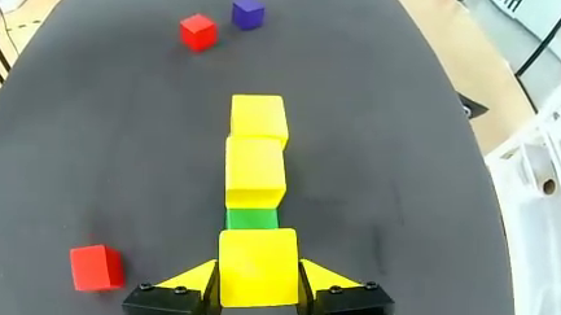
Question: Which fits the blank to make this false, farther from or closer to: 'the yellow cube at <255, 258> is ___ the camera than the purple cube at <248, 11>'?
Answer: Farther from.

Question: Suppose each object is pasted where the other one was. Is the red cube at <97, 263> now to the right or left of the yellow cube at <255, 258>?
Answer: Right.

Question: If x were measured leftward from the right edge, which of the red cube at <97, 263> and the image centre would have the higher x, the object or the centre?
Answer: The object.

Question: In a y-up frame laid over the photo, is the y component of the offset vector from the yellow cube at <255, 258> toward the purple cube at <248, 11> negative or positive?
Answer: Positive.

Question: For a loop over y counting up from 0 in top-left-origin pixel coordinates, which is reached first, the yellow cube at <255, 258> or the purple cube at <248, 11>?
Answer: The purple cube.

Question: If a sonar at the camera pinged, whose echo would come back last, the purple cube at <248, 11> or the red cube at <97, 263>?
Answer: The purple cube.

